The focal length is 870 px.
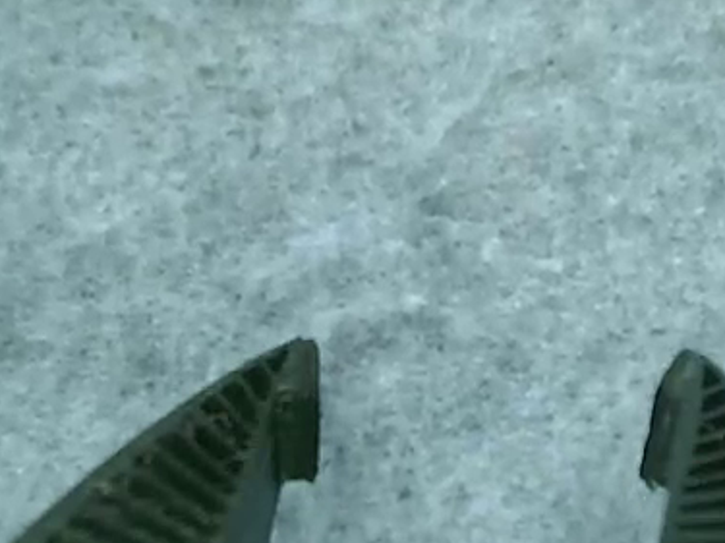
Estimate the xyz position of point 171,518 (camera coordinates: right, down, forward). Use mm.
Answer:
(-20, 25, 93)

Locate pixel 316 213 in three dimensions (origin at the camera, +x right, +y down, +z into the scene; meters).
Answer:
(-0.007, -0.009, 0.128)

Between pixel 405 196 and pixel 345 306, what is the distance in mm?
19

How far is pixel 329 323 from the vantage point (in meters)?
0.129

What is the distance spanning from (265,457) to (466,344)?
3.9 centimetres

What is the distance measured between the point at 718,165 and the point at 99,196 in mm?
93

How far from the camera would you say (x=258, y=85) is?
12.8 centimetres

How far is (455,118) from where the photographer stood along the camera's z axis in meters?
0.130

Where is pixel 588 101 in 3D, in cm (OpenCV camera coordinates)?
(3.4, -2.6, 13.1)

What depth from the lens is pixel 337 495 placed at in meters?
0.130

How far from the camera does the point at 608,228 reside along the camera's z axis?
0.131m

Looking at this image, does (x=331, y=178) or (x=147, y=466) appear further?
(x=331, y=178)

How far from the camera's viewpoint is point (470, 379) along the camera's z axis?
0.130 metres

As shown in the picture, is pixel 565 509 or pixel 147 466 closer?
pixel 147 466

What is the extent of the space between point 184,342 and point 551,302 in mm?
54

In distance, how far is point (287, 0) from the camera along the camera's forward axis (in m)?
0.128

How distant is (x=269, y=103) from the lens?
5.04 inches

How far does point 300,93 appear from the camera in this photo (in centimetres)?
12.8

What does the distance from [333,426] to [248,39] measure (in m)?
0.058

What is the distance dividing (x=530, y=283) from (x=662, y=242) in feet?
0.070
